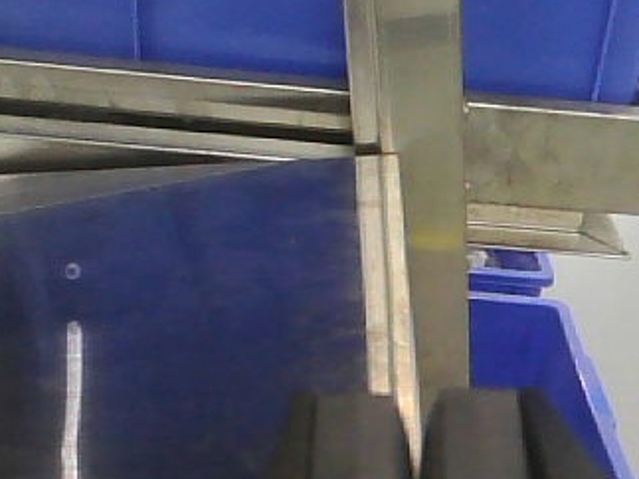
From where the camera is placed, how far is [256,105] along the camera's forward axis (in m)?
0.568

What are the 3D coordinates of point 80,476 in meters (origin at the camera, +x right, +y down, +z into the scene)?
(-0.071, 0.070, 0.305)

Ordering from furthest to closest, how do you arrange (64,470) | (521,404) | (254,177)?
1. (254,177)
2. (64,470)
3. (521,404)

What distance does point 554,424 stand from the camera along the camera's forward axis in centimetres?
10.7

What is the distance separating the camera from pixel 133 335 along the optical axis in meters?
0.376

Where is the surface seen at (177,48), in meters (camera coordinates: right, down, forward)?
(-0.084, -0.113, 0.585)

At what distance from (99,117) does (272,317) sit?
0.256 meters

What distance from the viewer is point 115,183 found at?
533mm

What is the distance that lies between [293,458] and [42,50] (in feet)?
1.770

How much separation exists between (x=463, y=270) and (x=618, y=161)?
0.116 metres

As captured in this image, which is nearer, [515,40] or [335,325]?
[335,325]

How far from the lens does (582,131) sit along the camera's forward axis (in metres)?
0.580

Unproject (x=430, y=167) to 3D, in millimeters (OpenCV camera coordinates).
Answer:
(64, -42, 567)

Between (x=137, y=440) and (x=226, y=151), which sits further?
(x=226, y=151)

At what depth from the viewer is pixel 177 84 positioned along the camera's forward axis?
56.8 centimetres

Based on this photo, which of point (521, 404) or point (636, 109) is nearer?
point (521, 404)

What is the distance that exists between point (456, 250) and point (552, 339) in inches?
33.36

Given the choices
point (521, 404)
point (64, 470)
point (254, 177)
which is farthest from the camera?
point (254, 177)

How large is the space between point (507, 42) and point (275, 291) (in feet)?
0.831

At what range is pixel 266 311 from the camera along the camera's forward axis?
383 millimetres

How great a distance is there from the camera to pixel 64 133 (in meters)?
0.577

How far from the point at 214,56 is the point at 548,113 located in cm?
20.3

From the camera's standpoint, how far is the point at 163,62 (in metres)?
0.586
